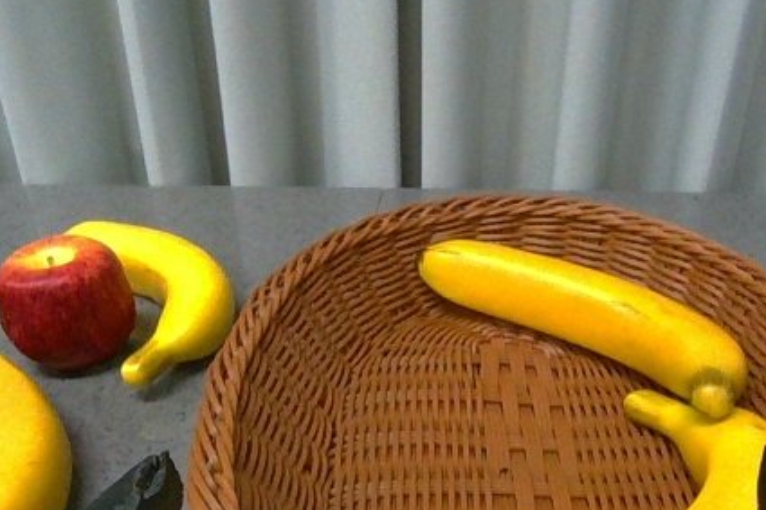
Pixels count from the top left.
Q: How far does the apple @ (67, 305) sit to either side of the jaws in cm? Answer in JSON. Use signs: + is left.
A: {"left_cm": 17.3}
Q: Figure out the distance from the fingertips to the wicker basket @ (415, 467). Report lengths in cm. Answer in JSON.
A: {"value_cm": 21.4}
